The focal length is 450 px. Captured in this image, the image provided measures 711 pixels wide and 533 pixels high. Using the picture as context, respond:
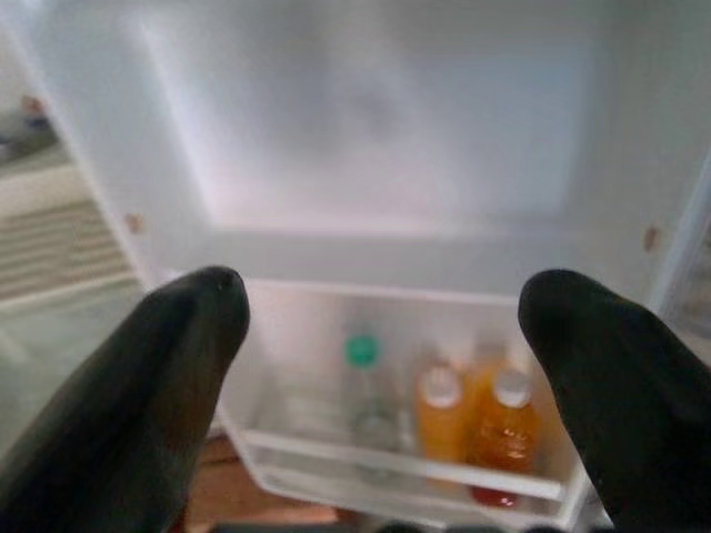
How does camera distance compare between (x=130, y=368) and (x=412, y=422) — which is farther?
(x=412, y=422)

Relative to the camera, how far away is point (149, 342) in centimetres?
6.5

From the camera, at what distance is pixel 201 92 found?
1.047ft

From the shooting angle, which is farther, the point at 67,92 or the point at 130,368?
the point at 67,92

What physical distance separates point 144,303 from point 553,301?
2.99 inches

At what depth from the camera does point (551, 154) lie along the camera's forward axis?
290 millimetres

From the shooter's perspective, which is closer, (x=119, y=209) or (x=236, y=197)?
(x=119, y=209)

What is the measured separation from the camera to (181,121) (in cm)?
33.2

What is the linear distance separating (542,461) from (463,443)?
0.075 metres

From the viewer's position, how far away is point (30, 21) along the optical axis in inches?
9.28

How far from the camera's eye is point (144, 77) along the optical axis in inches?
11.84

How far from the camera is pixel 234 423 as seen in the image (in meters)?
0.460

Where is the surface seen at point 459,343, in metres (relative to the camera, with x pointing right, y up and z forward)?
(0.097, -0.073, 0.427)

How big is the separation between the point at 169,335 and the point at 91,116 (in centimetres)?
26.7

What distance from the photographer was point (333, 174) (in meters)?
0.334

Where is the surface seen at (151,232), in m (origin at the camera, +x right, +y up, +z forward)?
(-0.149, 0.025, 0.326)

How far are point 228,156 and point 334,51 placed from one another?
120 mm
